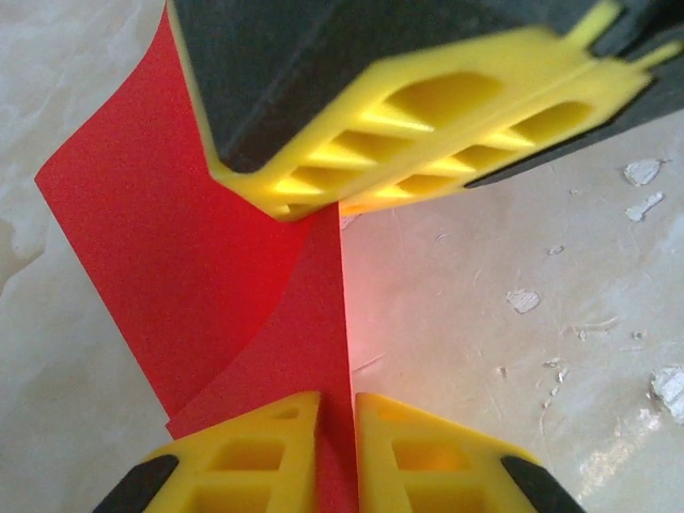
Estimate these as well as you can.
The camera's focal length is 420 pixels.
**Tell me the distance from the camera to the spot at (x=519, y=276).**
114 mm

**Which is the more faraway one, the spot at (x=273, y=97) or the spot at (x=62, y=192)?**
The spot at (x=62, y=192)

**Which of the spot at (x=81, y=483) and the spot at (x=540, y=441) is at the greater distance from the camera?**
The spot at (x=81, y=483)

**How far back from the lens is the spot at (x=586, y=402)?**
106 mm

